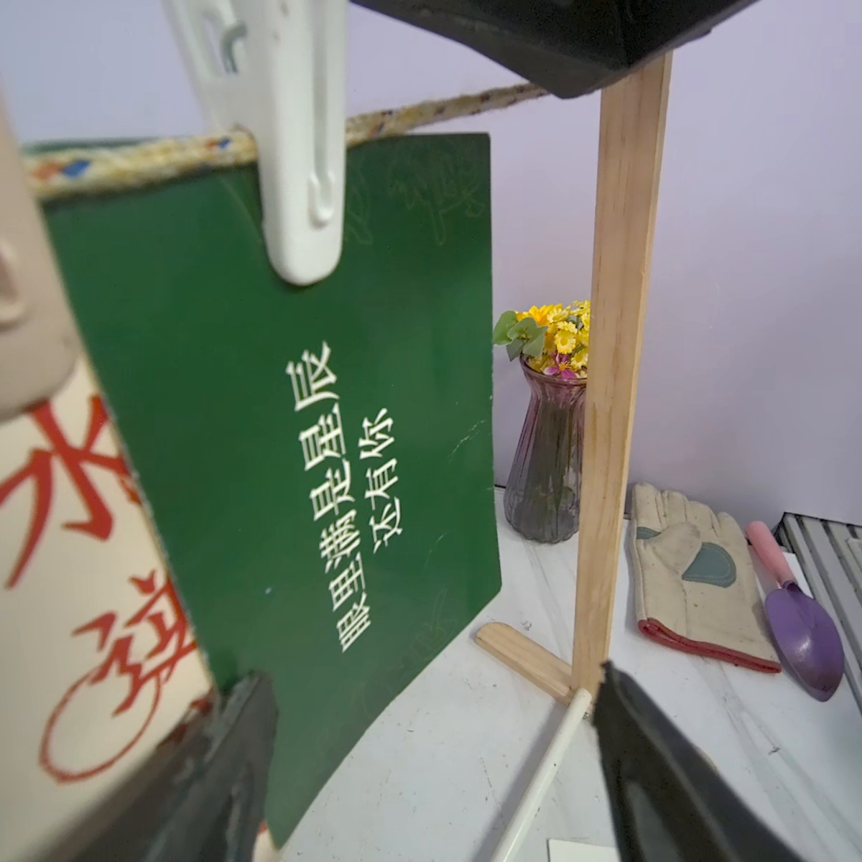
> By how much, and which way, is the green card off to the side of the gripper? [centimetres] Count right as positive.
-2.9
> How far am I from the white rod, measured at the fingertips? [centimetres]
38.4
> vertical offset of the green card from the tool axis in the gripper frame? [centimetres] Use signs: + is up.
4.7
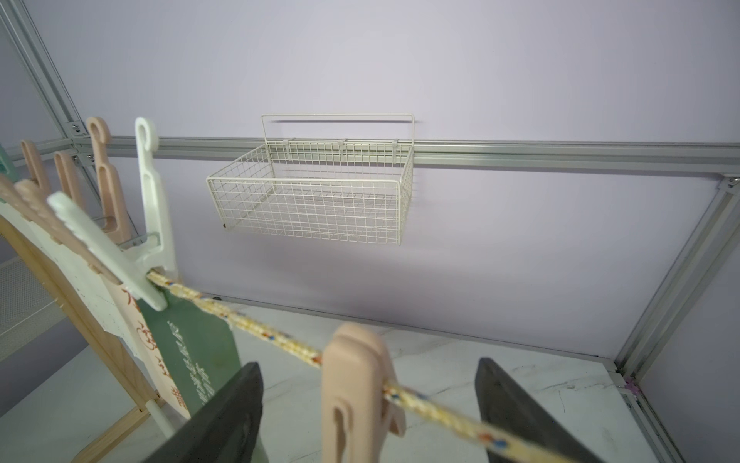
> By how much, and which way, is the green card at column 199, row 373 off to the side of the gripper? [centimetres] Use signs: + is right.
-10.6
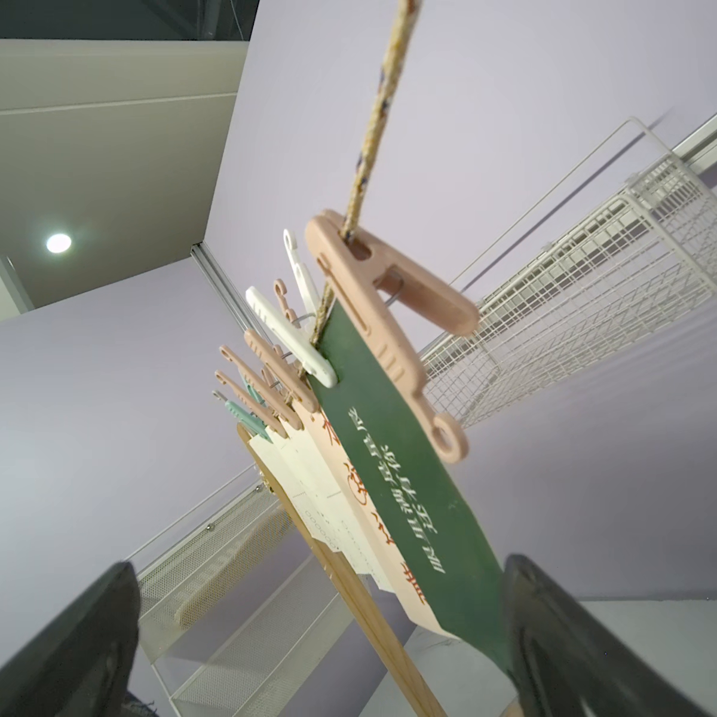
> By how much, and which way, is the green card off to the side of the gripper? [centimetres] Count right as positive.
4.1
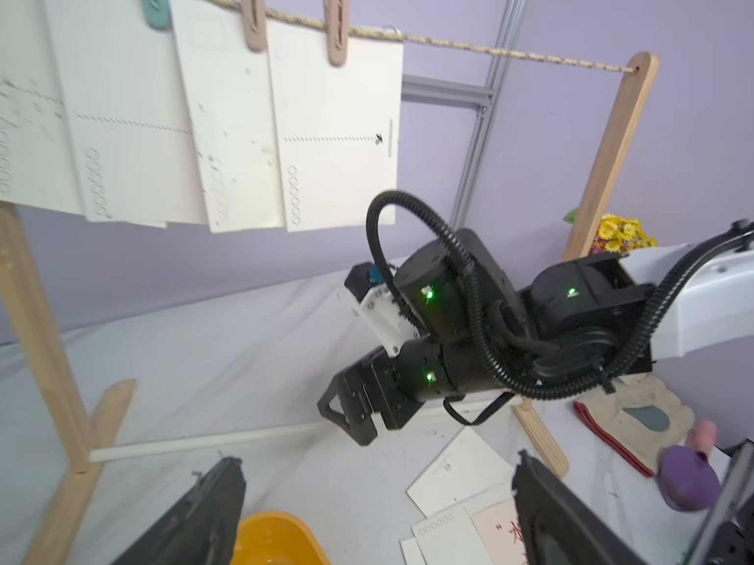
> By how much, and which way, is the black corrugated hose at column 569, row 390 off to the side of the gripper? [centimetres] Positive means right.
12.0
